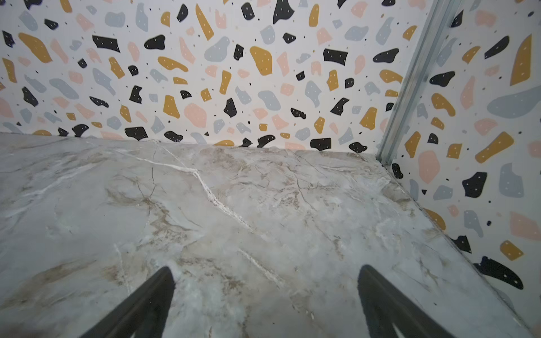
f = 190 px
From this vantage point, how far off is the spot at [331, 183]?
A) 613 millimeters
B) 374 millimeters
B) 374 millimeters
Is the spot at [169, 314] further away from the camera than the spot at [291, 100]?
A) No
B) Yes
A) No
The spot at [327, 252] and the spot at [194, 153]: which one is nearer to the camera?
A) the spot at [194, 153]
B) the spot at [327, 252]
B) the spot at [327, 252]
